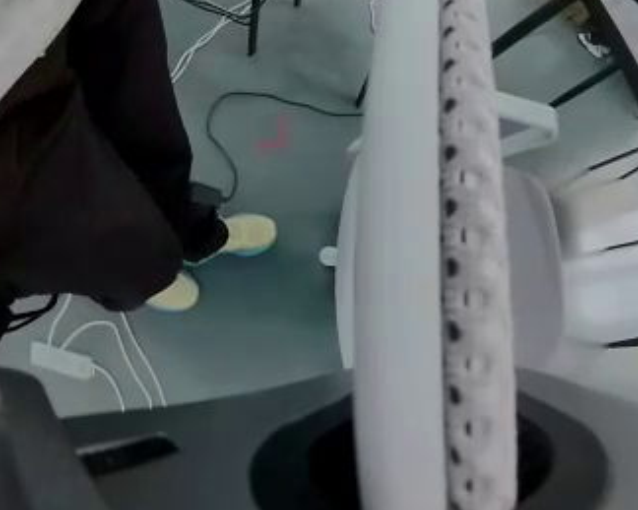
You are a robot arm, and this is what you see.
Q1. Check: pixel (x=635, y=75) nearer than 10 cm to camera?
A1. no

